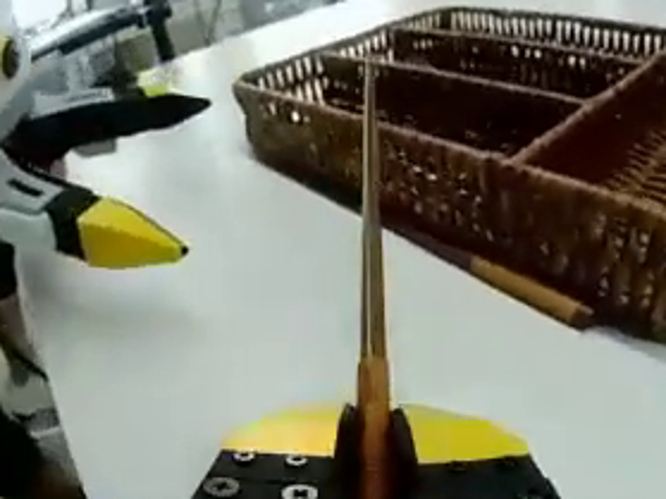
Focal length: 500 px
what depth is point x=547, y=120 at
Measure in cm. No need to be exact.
I'd estimate 25 cm.
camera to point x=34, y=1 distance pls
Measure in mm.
Roughly 3038 mm from the viewpoint.
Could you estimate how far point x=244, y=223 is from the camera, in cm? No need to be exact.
29 cm from the camera.
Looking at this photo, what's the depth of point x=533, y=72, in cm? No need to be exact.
33 cm or so.
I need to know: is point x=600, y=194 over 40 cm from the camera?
no
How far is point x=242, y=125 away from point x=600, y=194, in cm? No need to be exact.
Looks like 34 cm.
